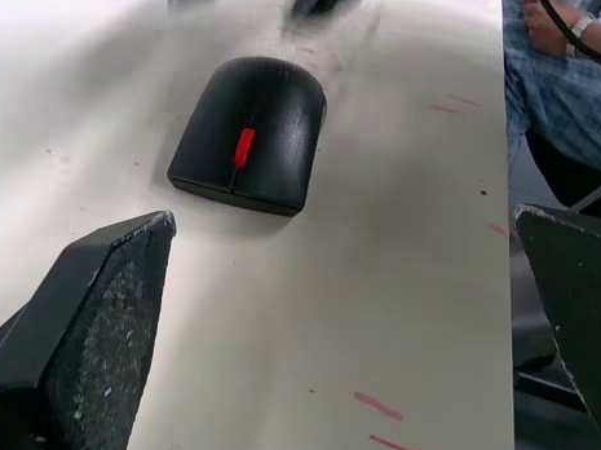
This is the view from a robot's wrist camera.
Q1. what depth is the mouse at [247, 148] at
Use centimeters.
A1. 20.5 centimeters.

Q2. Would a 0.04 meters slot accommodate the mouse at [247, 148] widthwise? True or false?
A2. False.

